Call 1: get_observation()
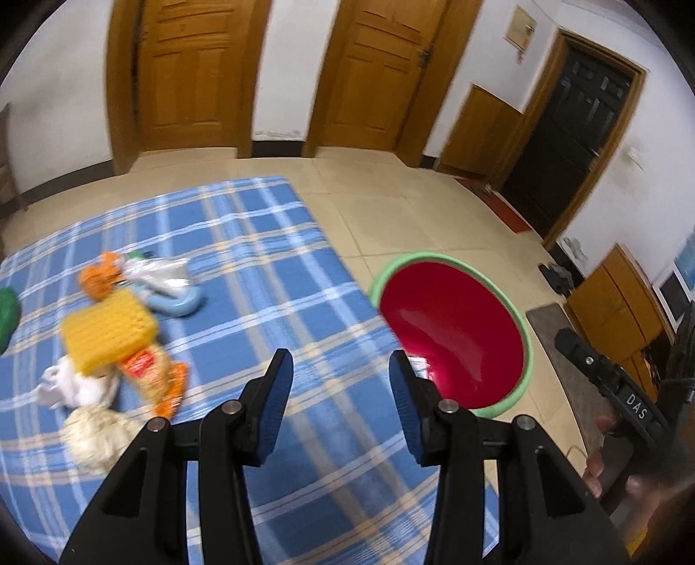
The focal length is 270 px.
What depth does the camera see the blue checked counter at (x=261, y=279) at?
Close to 25.8 cm.
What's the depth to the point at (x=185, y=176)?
Somewhere near 128.2 cm.
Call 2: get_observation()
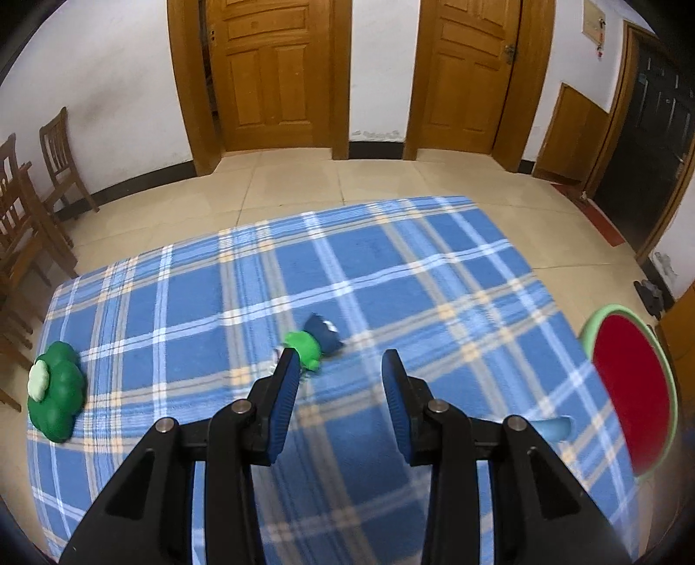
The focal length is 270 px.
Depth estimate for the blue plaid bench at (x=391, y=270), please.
It's about 21.6 cm away.
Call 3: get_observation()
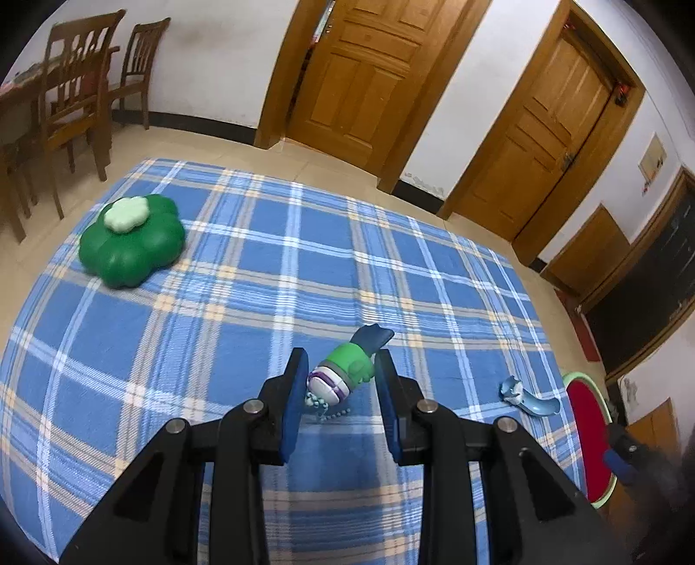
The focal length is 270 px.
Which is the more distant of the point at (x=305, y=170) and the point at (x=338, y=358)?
Farther: the point at (x=305, y=170)
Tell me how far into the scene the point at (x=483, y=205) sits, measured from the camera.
Maybe 184.0 cm.
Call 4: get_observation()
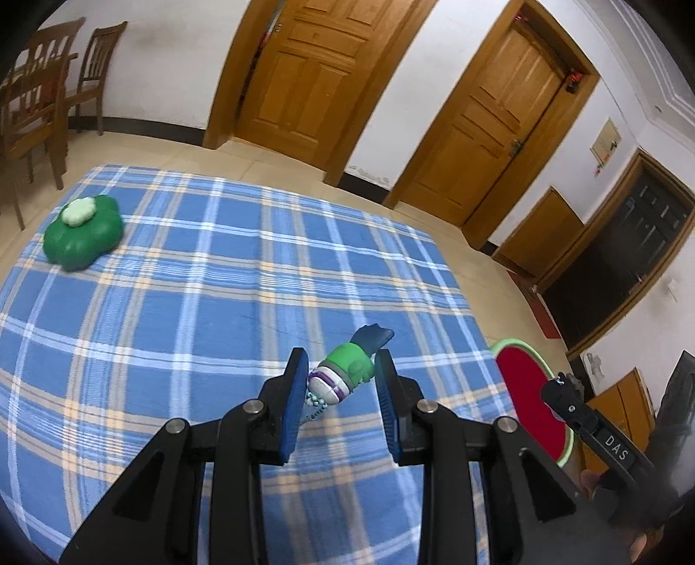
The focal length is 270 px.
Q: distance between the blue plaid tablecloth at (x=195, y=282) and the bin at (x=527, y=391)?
I'd say 57.1 cm.
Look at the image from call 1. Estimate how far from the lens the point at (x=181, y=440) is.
The point at (x=181, y=440) sits about 6.1 cm away.
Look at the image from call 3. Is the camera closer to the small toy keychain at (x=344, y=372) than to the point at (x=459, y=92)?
Yes.
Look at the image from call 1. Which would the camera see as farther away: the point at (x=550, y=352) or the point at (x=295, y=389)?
The point at (x=550, y=352).
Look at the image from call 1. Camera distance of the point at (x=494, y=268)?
About 137.4 cm from the camera.
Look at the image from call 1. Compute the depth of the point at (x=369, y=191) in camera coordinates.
Around 155.4 cm.
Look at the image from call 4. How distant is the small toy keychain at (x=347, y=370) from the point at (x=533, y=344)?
Just about 199.5 cm.
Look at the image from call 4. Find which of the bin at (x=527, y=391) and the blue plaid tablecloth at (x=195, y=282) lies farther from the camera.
The bin, it's more distant.
